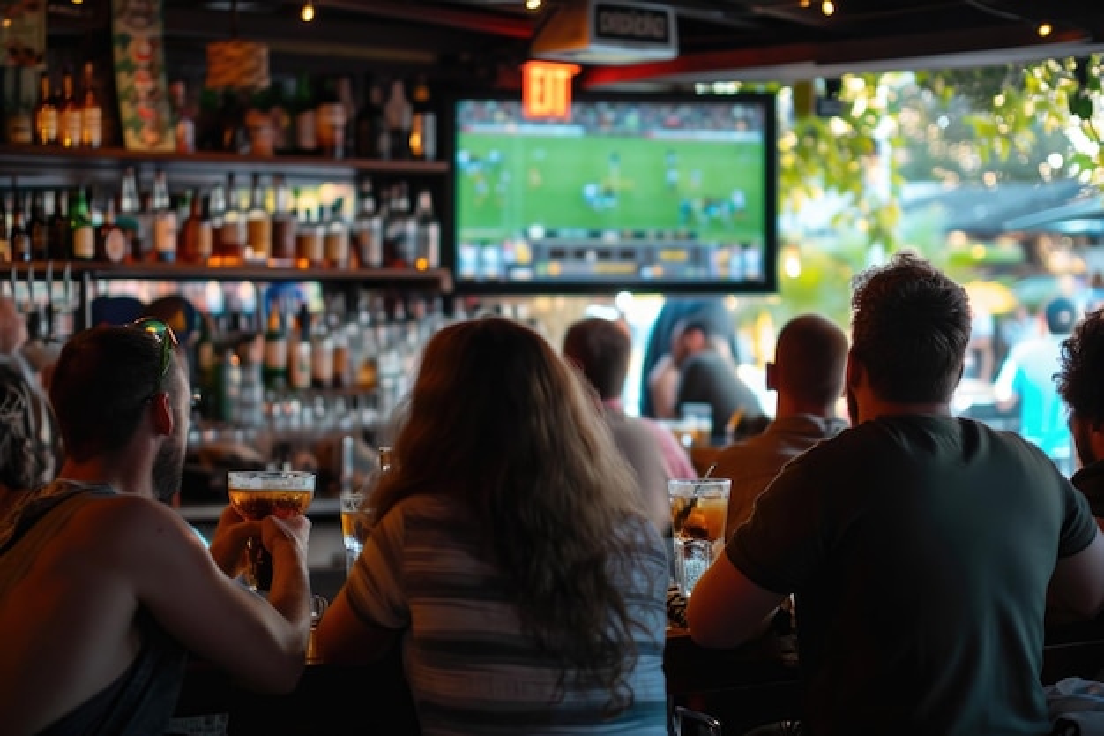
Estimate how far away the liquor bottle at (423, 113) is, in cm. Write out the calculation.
Edge pixels: (422, 77), (422, 159)
True size ≈ 33.5 cm
Apparent size = 159 - 77 = 82 px
Focal length ≈ 1690 px
Depth = focal length · true size / apparent size = 1690 · 33.5 / 82 = 690.4 cm
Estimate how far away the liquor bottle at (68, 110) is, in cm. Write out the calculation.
Edge pixels: (70, 73), (70, 148)
True size ≈ 27.4 cm
Apparent size = 148 - 73 = 75 px
Depth = focal length · true size / apparent size = 1690 · 27.4 / 75 = 617.4 cm
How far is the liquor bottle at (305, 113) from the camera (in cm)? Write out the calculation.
Edge pixels: (304, 74), (306, 153)
True size ≈ 31.4 cm
Apparent size = √((306 - 304)² + (153 - 74)²) = 79 px
Depth = focal length · true size / apparent size = 1690 · 31.4 / 79 = 671.7 cm
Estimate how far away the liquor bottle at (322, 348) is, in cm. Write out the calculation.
Edge pixels: (321, 316), (321, 388)
True size ≈ 29.0 cm
Apparent size = 388 - 316 = 72 px
Depth = focal length · true size / apparent size = 1690 · 29.0 / 72 = 680.7 cm
